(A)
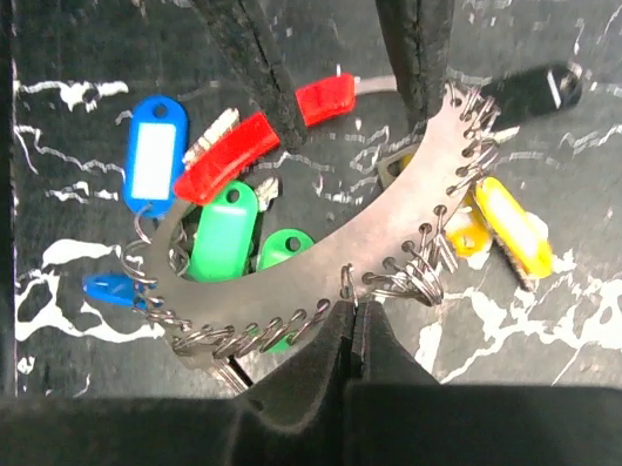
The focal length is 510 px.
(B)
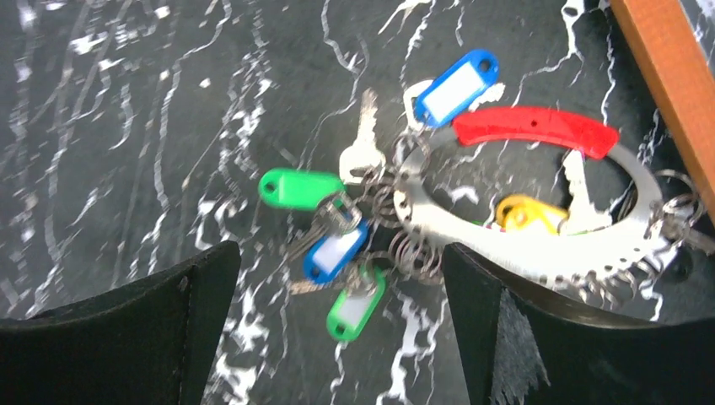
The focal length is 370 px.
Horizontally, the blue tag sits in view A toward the left.
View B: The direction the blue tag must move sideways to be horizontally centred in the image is left.
